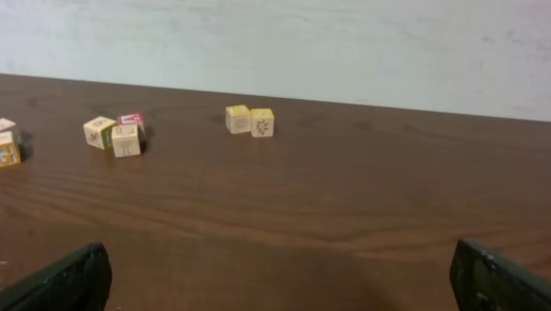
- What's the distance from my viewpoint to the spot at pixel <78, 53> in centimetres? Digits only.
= 59.8
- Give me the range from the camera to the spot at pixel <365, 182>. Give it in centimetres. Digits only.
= 41.2
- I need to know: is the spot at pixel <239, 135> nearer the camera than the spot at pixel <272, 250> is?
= no
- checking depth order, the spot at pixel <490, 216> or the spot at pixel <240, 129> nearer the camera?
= spot at pixel <490, 216>
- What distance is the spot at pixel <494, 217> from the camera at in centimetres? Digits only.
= 37.1
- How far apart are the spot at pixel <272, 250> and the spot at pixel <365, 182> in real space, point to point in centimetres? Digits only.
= 15.5
